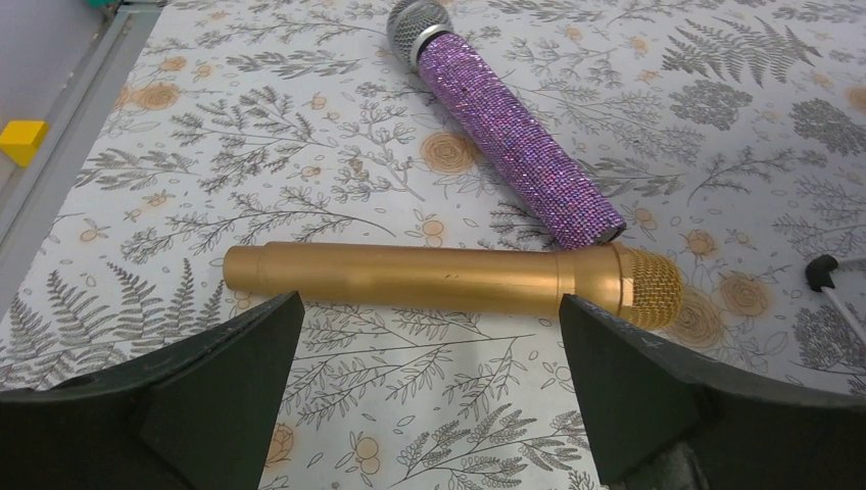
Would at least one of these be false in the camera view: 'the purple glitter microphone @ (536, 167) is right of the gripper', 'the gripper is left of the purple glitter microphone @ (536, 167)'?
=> no
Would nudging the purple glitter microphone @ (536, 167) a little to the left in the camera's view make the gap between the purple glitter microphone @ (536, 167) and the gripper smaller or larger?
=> smaller
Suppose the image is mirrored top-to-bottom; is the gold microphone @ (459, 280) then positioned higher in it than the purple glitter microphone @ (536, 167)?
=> yes
